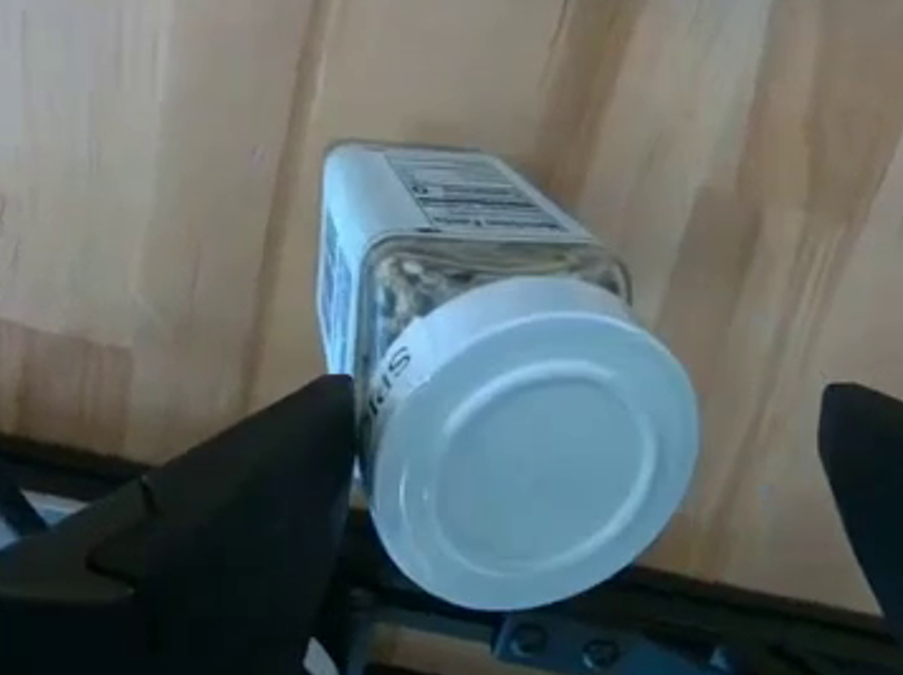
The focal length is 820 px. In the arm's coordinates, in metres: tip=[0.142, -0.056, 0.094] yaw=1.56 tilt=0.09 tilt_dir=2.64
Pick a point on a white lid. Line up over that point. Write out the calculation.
White lid: at (524, 451)
Where the gripper would land: (594, 414)
Error right in the image ≈ -0.010 m
Error up in the image ≈ 0.003 m
Image right, in the arm's axes = (cos(yaw), sin(yaw)) = (cos(1.56), sin(1.56)) = (0.011, 1.000)
Image up, in the arm's axes = (-sin(yaw), cos(yaw)) = (-1.000, 0.011)
Move = error right * image right + error up * image up = -0.010 * (0.011, 1.000) + 0.003 * (-1.000, 0.011) = (-0.003, -0.010) m
New position = tip + move = (0.142, -0.056) + (-0.003, -0.010) = (0.139, -0.066) m
Distance to move = sqrt((-0.003)^2 + (-0.010)^2) = 0.010 m
Lined up before moving (within 0.02 m)? 0.010 < 0.02, so yes
